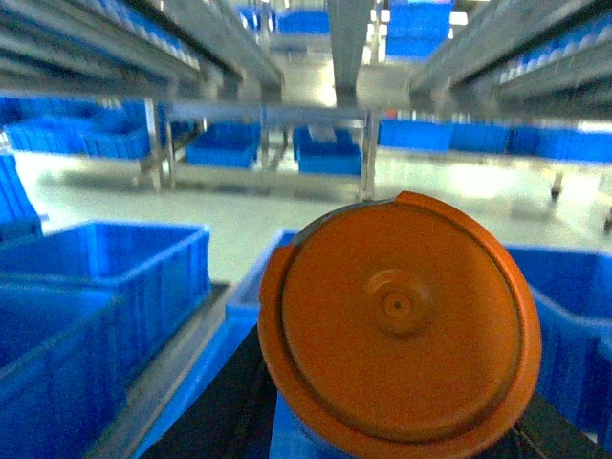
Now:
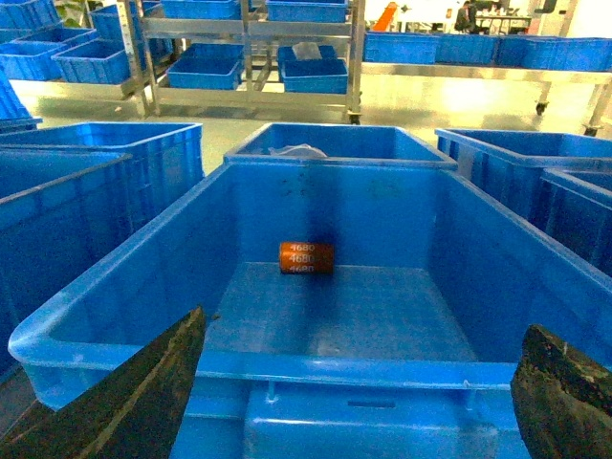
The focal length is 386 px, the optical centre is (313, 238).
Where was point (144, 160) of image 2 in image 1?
[140, 289]
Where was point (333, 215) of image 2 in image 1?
hidden
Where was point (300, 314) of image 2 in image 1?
out of view
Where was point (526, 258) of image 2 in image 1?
out of view
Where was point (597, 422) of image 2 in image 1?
out of view
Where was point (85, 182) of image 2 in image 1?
[59, 349]
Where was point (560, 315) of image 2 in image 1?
out of view
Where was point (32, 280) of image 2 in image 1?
out of view
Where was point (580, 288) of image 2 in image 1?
out of view
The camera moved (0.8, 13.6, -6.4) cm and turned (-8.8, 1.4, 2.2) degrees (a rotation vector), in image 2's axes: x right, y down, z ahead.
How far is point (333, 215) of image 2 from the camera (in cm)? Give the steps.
In image 1: hidden, so can't triangulate
Estimated depth ≈ 56.5 cm
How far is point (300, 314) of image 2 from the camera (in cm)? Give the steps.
In image 1: out of view, so can't triangulate
Estimated depth ≈ 47.7 cm
